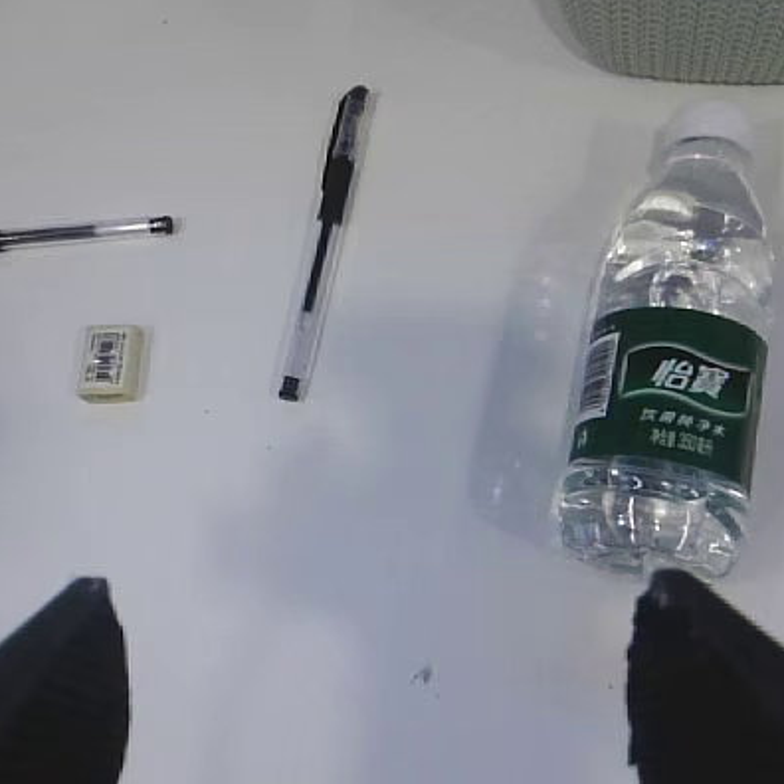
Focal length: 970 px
If the gripper were directly over the bottle cap at (703,119) but should be over the small white barcoded block at (109,377), which way should it shift to correct the error, right or left?
1. left 2. right
-> 1
To bring the small white barcoded block at (109,377) into the middle of the view after focusing on the bottle cap at (703,119), should I tell the operator to pan right or left?
1. left 2. right
-> 1
